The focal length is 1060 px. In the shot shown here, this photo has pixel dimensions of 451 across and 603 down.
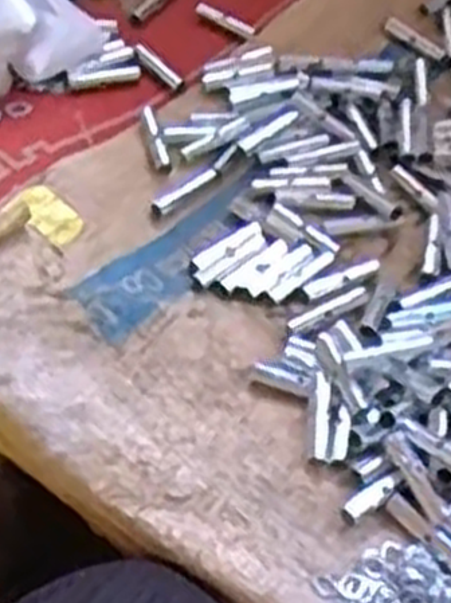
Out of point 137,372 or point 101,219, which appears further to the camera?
point 101,219

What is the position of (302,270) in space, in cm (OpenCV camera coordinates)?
(3.9, -1.6, 54.3)

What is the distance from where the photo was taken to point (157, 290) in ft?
1.719

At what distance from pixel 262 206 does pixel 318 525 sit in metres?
0.184

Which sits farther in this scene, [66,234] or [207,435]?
[66,234]

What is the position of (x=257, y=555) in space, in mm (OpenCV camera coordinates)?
(13, 106, 442)

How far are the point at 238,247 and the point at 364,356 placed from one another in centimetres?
9.4

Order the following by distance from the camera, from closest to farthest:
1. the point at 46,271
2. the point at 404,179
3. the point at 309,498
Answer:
the point at 309,498, the point at 46,271, the point at 404,179

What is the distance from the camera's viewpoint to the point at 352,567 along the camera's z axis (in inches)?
17.66

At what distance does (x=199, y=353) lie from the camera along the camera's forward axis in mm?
506

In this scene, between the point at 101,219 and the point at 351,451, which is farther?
the point at 101,219

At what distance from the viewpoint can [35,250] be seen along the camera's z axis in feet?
1.730

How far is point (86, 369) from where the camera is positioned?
0.501 meters

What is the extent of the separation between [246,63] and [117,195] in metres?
0.127

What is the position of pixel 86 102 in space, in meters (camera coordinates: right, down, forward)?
(-0.081, -0.115, 0.613)

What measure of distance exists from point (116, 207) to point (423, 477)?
0.706ft

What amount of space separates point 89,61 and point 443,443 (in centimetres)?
31.5

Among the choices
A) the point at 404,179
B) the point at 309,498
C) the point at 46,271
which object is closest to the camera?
the point at 309,498

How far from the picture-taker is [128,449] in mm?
470

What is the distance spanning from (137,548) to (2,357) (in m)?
0.114

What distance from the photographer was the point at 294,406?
1.639 feet

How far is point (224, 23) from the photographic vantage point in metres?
0.665

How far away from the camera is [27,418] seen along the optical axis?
484 mm
